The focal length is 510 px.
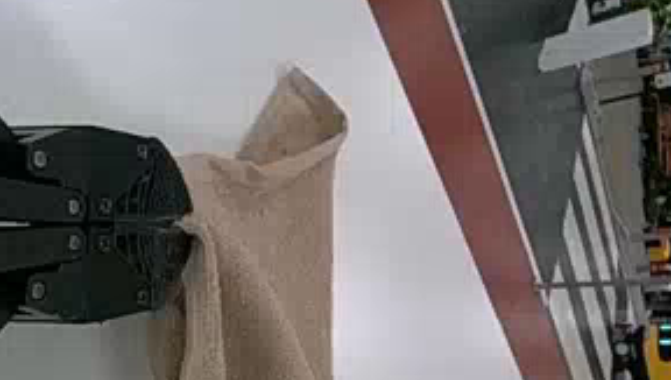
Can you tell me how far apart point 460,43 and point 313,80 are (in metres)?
2.832

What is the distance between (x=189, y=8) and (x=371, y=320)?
272mm

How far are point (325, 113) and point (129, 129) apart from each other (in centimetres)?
16.7

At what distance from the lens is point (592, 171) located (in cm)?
583.1

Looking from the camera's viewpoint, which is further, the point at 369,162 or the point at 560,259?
the point at 560,259

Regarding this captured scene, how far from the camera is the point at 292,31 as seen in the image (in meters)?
0.393

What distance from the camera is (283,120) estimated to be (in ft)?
1.216

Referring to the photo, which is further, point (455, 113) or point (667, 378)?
point (667, 378)

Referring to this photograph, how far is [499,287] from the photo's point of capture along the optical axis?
3026mm

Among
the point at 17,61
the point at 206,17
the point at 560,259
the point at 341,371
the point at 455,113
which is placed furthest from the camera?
the point at 560,259

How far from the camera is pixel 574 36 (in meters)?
4.539

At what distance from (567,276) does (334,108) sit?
4.498 metres

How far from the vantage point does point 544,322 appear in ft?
11.979

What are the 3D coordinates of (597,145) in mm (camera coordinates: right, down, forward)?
(3360, -567, 6317)

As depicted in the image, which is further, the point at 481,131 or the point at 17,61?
the point at 481,131

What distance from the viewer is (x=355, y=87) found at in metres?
0.448

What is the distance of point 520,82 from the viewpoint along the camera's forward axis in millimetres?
3955

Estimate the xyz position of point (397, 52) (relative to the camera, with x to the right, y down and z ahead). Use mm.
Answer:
(292, -638, 2387)

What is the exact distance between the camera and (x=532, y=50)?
4.402 m

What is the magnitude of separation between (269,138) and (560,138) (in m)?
4.981

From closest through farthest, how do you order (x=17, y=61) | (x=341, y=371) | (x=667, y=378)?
(x=17, y=61) < (x=341, y=371) < (x=667, y=378)

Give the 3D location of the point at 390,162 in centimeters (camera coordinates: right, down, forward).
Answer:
(5.3, -2.6, 47.9)

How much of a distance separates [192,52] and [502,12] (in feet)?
13.032
